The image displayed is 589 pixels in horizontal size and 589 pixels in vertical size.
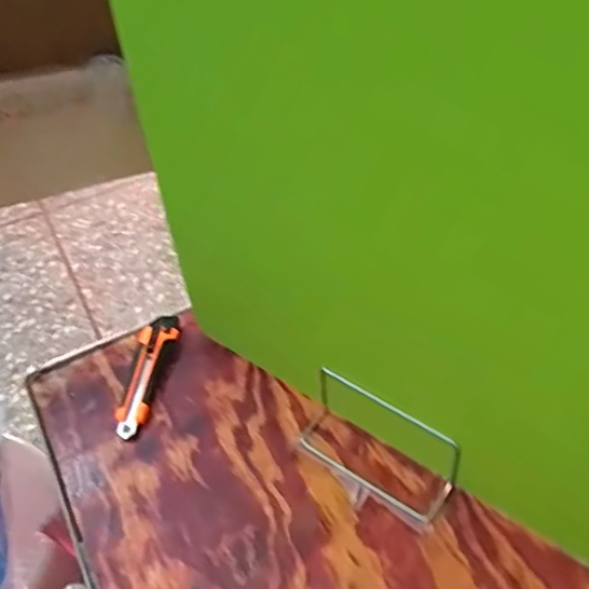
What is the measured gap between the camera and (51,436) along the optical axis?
0.67 metres

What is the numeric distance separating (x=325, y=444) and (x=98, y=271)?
51.09 inches

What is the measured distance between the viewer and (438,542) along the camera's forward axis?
55.6 centimetres

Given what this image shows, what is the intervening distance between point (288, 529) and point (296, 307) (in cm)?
43.8

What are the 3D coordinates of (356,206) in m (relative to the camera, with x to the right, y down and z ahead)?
(0.092, -0.131, 0.931)

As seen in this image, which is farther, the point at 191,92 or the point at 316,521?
the point at 191,92

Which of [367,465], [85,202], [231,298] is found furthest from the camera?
[85,202]

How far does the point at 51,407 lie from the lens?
702 millimetres

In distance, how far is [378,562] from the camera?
1.794 ft

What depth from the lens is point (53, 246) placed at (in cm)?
191.3

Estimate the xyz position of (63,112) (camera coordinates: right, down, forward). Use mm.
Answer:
(-315, -248, 858)

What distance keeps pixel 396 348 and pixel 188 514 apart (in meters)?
0.51

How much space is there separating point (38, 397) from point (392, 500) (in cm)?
39.9

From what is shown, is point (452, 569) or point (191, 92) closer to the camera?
point (452, 569)

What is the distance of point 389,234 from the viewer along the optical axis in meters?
0.96

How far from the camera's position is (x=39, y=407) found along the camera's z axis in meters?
0.69

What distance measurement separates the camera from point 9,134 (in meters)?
0.85

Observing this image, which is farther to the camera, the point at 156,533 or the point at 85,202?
the point at 85,202

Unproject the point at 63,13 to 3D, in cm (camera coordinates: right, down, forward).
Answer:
(-36.7, -44.6, 99.5)

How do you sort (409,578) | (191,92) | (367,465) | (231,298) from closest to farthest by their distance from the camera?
1. (409,578)
2. (367,465)
3. (191,92)
4. (231,298)

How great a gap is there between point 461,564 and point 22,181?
2.799 ft

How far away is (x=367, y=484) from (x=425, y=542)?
0.07m

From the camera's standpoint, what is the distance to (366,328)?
1.00 m
